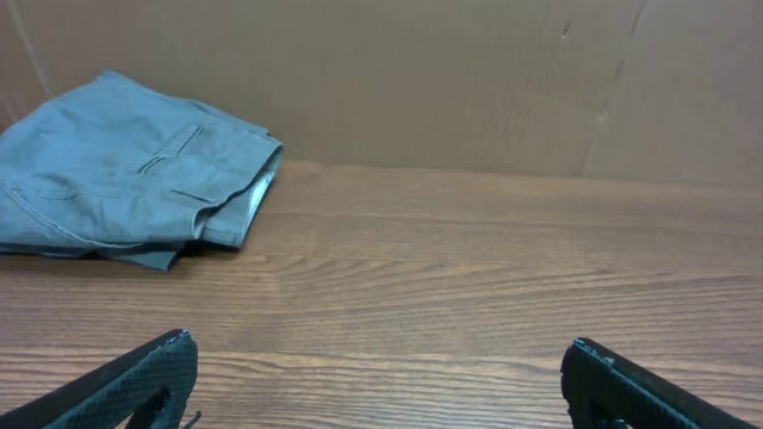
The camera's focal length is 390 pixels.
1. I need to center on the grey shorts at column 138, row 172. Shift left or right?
left
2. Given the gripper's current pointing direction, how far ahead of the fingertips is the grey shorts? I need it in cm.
approximately 30.4 cm
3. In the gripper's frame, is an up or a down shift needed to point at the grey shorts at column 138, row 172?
down
